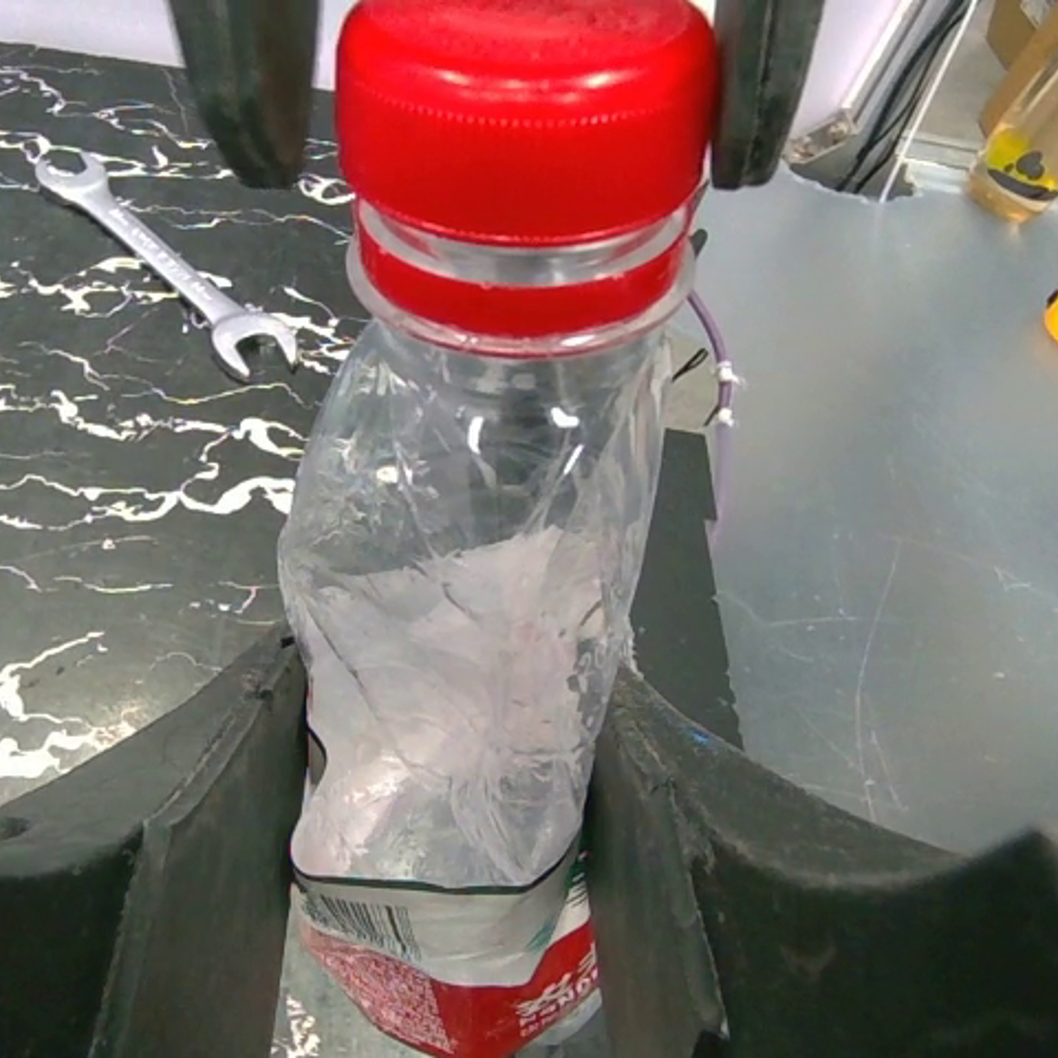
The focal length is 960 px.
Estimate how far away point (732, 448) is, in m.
0.577
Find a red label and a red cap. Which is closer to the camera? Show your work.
Red label: pixel (446, 1019), depth ≈ 13.4 cm
Red cap: pixel (525, 104), depth ≈ 6.9 cm
Comparison: 6.9 < 13.4
Closer: red cap
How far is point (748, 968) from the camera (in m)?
0.060
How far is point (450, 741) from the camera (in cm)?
10.7
